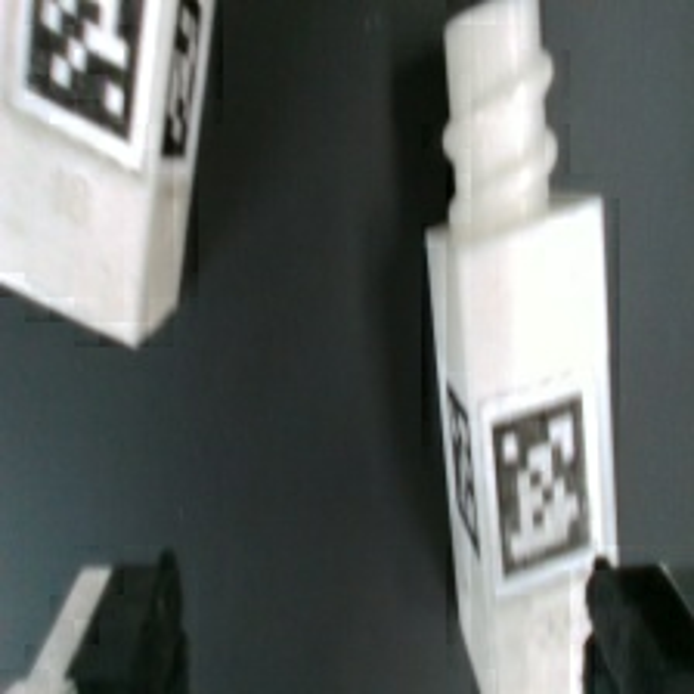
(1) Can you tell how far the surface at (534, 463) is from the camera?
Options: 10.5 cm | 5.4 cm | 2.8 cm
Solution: 10.5 cm
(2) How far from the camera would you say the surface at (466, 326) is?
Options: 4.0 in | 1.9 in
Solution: 4.0 in
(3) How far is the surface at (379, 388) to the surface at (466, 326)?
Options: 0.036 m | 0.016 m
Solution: 0.036 m
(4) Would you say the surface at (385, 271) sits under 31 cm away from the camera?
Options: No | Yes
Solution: Yes
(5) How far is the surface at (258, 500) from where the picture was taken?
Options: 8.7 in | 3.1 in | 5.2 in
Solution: 5.2 in
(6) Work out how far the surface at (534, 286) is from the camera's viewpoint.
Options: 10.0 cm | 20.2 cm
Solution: 10.0 cm
